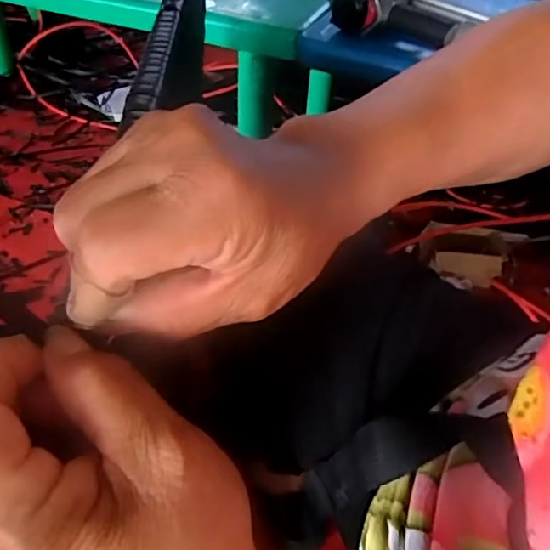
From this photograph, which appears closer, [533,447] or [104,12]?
[533,447]

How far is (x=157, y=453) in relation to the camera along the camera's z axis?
146 millimetres

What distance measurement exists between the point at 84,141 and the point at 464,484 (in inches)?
52.65

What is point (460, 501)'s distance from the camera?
9.99 inches

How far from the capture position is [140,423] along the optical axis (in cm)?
14.9

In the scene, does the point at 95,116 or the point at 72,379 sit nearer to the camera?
the point at 72,379

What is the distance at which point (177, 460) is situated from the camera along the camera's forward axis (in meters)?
0.146

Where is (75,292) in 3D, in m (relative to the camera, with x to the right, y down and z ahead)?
(-0.059, 0.005, 0.160)

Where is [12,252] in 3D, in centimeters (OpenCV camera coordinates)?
(-52.6, -4.6, 107.3)

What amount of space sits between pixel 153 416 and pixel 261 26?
0.720m

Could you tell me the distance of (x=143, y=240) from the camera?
5.86 inches

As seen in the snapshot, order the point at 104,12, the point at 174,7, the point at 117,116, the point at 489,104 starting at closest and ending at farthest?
the point at 489,104, the point at 174,7, the point at 104,12, the point at 117,116

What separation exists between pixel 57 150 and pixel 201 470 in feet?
4.441

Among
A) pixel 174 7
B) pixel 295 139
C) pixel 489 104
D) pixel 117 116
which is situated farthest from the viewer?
pixel 117 116

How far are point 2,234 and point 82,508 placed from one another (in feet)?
3.624

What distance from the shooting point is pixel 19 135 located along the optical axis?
4.658 feet

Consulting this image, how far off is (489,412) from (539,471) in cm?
6.9

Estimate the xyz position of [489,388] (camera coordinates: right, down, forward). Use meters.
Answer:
(0.110, 0.058, 0.302)

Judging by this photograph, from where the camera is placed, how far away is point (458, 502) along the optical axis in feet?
0.835

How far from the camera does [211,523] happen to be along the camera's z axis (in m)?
0.149

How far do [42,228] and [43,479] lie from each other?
1.073 meters

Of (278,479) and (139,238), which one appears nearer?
(139,238)

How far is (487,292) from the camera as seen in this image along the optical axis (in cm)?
108.1
